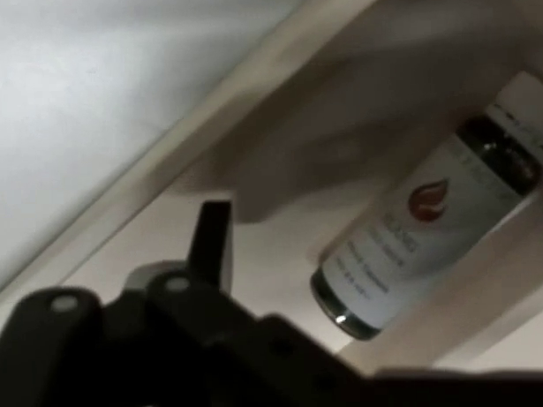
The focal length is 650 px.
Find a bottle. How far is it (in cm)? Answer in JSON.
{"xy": [473, 179], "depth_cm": 15.5}
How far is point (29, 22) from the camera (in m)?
0.158
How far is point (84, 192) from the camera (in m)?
0.176
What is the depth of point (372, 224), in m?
0.169
